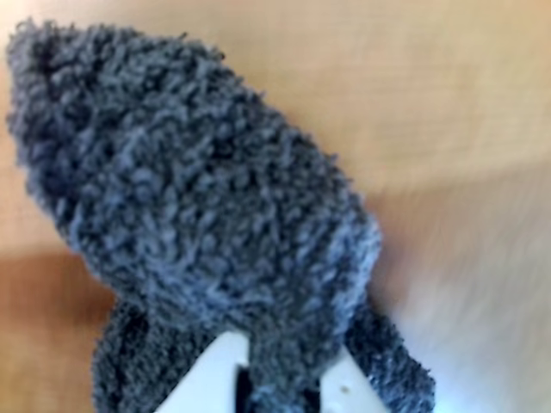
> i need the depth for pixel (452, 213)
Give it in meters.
0.12 m
